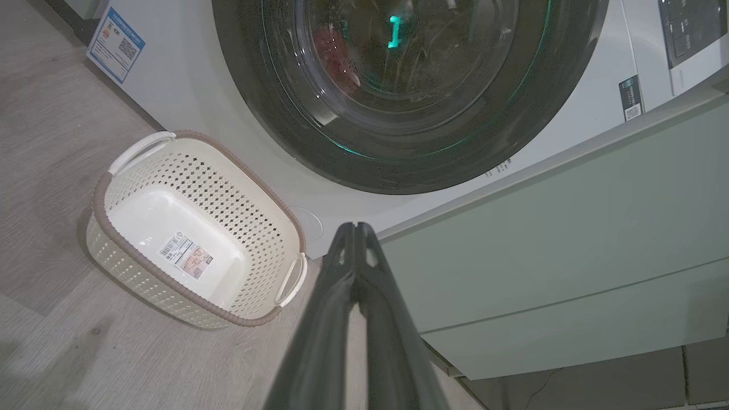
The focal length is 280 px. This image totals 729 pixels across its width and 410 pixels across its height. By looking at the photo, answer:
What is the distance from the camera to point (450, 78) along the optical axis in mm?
408

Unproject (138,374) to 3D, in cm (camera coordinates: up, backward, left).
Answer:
(-25.1, -37.3, 31.2)

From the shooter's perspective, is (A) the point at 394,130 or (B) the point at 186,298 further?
(A) the point at 394,130

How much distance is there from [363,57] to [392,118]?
0.334ft

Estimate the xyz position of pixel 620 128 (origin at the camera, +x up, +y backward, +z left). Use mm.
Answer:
(100, -412, -393)

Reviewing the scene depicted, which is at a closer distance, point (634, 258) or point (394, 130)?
point (394, 130)

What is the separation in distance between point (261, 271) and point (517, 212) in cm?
50.4

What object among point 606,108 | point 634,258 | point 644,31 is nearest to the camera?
point 644,31

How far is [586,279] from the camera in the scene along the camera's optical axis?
624 millimetres

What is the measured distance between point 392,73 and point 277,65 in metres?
0.169

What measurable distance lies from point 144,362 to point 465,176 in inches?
21.66

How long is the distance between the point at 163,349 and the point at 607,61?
75.0cm

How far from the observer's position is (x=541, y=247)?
1.893 ft

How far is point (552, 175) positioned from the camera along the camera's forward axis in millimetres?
465

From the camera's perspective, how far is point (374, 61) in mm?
422

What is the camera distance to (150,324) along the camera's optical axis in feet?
1.348

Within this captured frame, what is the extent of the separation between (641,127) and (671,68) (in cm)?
8.7

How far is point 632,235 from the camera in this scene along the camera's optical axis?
52.8 centimetres

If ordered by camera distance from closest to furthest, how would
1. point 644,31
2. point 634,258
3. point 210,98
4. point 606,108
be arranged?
point 644,31 < point 606,108 < point 210,98 < point 634,258

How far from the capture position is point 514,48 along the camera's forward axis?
35.7 centimetres

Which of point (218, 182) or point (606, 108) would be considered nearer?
point (606, 108)

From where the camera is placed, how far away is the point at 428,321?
83.1 centimetres

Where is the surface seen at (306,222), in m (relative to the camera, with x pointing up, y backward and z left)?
(-0.063, -0.629, 0.126)
